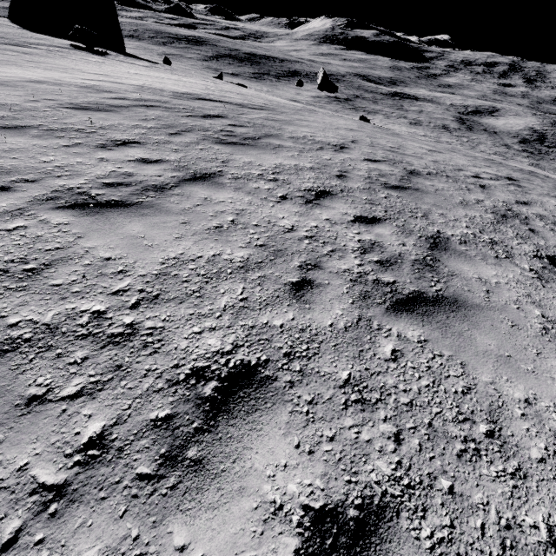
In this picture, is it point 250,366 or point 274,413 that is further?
point 250,366

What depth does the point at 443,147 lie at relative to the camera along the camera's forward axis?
14883 millimetres

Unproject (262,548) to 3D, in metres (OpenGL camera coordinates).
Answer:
(-0.08, -1.37, -1.41)

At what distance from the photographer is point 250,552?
139cm

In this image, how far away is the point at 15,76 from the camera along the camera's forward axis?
9.48 metres

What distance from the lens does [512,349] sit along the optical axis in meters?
2.86

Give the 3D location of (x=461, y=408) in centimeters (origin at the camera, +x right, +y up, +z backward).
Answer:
(147, -105, -223)

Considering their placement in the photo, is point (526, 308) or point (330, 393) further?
point (526, 308)

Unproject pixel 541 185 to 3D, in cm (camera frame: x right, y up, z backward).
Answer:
(1016, 356, -1071)

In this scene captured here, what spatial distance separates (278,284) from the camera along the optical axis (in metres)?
2.99

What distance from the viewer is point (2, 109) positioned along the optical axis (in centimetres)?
635

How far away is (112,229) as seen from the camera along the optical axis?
3270mm

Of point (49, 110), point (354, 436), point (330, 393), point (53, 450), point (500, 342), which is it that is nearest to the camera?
point (53, 450)

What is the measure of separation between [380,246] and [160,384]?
3343 millimetres

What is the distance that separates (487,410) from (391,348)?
84 centimetres

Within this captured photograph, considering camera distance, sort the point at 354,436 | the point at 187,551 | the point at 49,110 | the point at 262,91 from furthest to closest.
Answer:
the point at 262,91 > the point at 49,110 > the point at 354,436 > the point at 187,551

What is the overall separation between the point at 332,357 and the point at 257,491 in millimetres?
1124

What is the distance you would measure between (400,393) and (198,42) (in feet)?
345

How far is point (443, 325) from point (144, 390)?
9.47 ft

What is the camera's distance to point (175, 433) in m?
1.74

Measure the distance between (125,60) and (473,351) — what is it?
93.1ft

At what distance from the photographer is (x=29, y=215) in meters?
3.25

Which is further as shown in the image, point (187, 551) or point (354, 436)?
point (354, 436)
